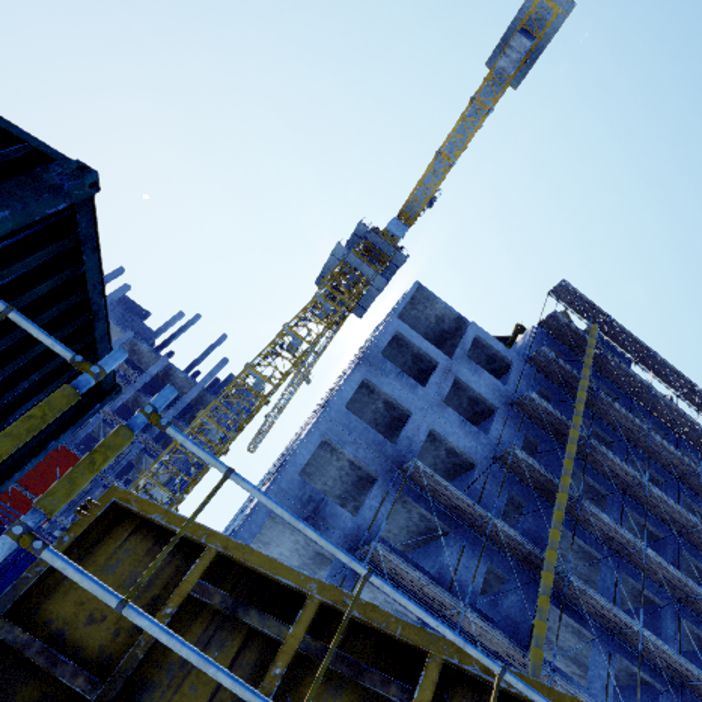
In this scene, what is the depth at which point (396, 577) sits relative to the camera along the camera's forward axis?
1753 centimetres

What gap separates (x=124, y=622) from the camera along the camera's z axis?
295cm

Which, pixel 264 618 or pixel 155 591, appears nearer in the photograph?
pixel 264 618

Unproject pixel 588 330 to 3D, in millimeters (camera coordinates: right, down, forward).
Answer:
(14889, -1185, 29682)

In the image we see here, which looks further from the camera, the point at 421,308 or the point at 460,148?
the point at 460,148

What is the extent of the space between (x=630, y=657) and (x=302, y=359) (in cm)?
2760

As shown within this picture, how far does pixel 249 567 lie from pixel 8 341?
7.16 ft

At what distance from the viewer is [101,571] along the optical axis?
3.22m

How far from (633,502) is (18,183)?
3067 centimetres

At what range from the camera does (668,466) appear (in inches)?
1115

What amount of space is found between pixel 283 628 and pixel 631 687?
27.9 metres

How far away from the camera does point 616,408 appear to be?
90.9 ft

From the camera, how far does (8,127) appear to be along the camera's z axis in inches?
122

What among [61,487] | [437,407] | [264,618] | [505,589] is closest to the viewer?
[61,487]

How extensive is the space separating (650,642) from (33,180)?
25.2 m

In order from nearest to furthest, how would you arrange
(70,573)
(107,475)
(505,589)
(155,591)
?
(70,573) < (155,591) < (505,589) < (107,475)

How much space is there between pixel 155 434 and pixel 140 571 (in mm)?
42175

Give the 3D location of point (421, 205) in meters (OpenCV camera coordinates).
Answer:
(7.47, -15.00, 50.90)

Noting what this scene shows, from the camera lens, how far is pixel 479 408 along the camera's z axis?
88.3ft

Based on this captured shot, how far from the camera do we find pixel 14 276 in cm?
306

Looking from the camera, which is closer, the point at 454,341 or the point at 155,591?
the point at 155,591

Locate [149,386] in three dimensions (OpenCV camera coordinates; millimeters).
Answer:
(-19675, 3653, 48111)

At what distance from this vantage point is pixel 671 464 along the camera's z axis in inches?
1111
